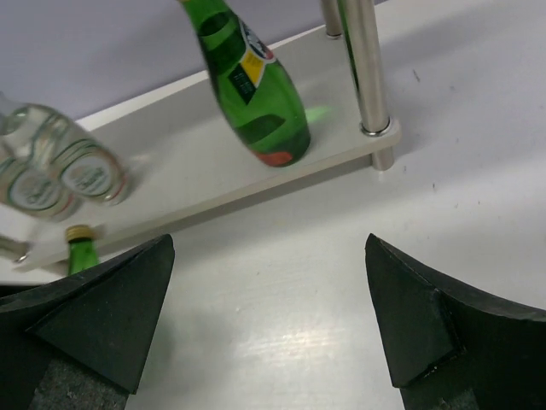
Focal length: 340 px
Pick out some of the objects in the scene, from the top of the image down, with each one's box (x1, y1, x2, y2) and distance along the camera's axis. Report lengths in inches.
green glass bottle: [178, 0, 311, 167]; 9.9 in
white shelf rack: [3, 26, 401, 272]; 15.5 in
clear glass bottle: [0, 92, 129, 205]; 12.6 in
clear glass bottle: [0, 144, 79, 221]; 14.3 in
green glass bottle: [65, 225, 99, 276]; 14.4 in

